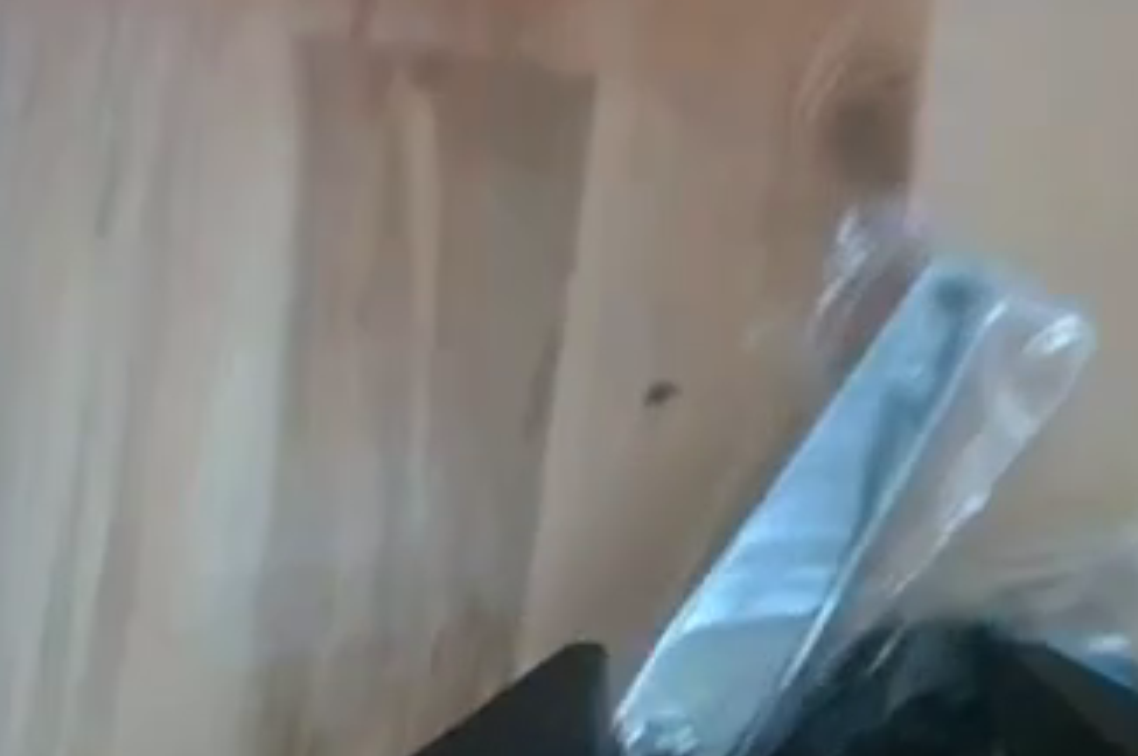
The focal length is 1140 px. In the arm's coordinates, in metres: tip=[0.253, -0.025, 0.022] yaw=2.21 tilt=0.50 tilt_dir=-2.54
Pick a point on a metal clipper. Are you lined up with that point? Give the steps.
Metal clipper: pixel (856, 530)
Going straight down, the gripper lands at: (802, 679)
Error right in the image: about 0.007 m
Error up in the image: about 0.017 m
Image right, in the arm's axes = (cos(yaw), sin(yaw)) = (cos(2.21), sin(2.21)) = (-0.597, 0.803)
Image up, in the arm's axes = (-sin(yaw), cos(yaw)) = (-0.803, -0.597)
Move = error right * image right + error up * image up = 0.007 * (-0.597, 0.803) + 0.017 * (-0.803, -0.597) = (-0.018, -0.005) m
New position = tip + move = (0.253, -0.025) + (-0.018, -0.005) = (0.235, -0.030) m
Distance to move = sqrt((-0.018)^2 + (-0.005)^2) = 0.019 m
Lined up (within 0.02 m)? 0.019 < 0.02, so yes
